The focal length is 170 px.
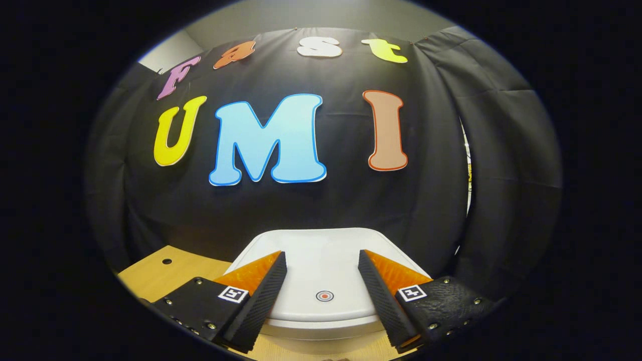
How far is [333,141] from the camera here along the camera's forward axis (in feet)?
1.387

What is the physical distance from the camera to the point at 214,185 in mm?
400

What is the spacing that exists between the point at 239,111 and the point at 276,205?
13.64 inches

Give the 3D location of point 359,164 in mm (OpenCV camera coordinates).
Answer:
(107, -67, 447)

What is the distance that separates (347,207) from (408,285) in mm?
388

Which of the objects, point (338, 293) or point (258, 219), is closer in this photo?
point (338, 293)

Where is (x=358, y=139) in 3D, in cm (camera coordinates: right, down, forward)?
(10.4, -15.2, 43.7)

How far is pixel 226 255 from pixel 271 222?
276 mm

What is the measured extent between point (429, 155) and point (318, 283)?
1.943 feet

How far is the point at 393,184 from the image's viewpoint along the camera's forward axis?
48.8 centimetres

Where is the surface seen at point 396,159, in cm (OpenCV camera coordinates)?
(24.1, -9.4, 47.2)

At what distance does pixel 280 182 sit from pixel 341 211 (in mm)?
199

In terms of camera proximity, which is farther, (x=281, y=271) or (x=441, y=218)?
(x=441, y=218)

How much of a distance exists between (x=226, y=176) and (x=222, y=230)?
0.210 metres

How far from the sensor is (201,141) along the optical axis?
15.13 inches

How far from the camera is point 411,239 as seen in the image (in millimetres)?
537

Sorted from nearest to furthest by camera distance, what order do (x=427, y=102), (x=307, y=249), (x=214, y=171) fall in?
(x=307, y=249) < (x=214, y=171) < (x=427, y=102)

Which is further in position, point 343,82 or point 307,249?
point 343,82

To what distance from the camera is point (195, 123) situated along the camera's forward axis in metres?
0.377

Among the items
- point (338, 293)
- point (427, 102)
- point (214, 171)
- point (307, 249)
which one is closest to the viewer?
point (338, 293)

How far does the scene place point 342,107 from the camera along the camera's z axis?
42.5cm

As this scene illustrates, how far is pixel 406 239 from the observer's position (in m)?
0.542

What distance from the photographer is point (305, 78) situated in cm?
41.8
